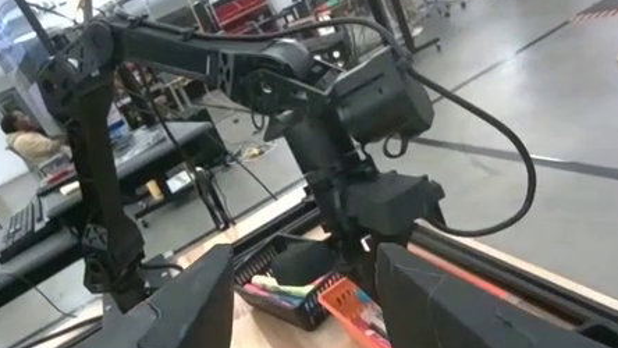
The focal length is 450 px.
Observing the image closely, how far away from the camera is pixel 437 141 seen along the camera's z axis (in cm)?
294.0

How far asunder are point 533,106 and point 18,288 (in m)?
2.828

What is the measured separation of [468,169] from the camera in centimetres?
248.2

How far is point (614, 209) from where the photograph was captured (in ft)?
5.953

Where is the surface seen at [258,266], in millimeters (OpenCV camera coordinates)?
(-75, 134, 647)

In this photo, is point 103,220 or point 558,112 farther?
point 558,112

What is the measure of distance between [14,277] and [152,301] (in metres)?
1.072

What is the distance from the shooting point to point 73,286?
100.6 cm

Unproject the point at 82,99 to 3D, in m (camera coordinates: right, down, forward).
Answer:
(-0.253, -0.083, 0.481)

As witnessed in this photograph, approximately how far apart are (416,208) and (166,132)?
0.955 m

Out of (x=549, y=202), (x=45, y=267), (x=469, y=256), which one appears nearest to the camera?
(x=469, y=256)

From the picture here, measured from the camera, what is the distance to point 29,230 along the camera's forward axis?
41.47 inches

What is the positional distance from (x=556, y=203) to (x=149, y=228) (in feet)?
8.511

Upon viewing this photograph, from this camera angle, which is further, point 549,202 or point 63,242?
point 549,202

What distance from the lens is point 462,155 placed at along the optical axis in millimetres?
2642

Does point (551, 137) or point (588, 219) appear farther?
point (551, 137)

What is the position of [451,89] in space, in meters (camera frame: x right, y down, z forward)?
(1.072, -0.640, 3.572)

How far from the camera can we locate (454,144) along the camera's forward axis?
2.805 m

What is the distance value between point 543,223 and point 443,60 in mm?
2681

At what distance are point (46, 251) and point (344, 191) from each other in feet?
2.824

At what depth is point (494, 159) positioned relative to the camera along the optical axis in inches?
97.02

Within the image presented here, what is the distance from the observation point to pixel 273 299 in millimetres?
544

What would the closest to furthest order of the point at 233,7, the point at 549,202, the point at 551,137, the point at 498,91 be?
the point at 549,202, the point at 551,137, the point at 498,91, the point at 233,7
